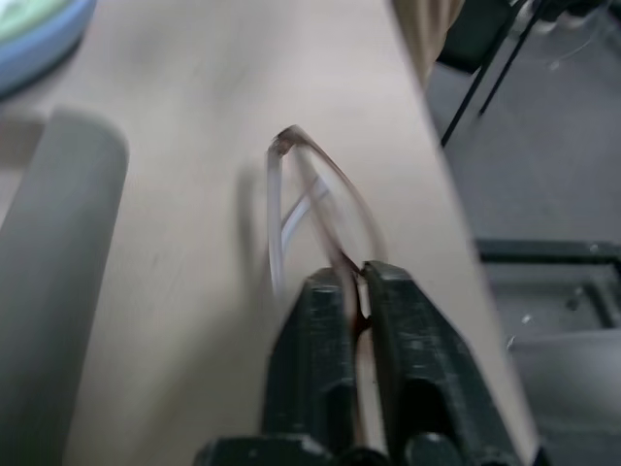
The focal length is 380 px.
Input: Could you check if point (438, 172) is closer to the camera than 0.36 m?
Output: yes
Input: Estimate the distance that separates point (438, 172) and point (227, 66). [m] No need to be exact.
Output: 0.11 m
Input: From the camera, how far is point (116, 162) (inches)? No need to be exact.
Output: 5 in
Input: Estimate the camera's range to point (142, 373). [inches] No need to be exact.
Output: 4 in
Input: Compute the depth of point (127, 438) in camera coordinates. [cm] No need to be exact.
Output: 10 cm
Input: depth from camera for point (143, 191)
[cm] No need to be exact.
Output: 13 cm
